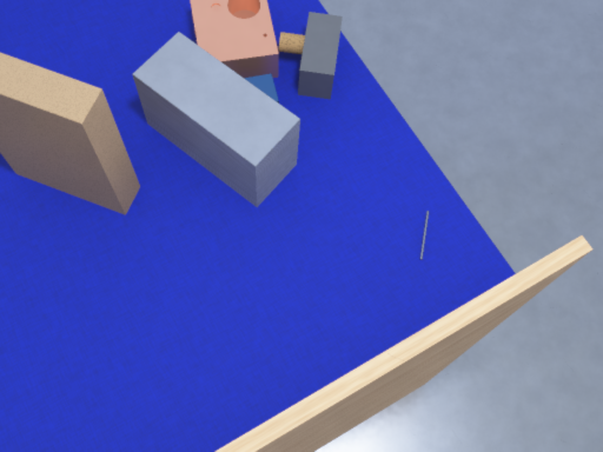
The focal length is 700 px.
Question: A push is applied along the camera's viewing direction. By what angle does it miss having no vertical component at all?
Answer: About 68 deg

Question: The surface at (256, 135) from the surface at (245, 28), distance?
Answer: About 229 mm

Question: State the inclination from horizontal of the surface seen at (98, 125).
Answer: About 90 deg

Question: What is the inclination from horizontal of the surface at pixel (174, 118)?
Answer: About 90 deg

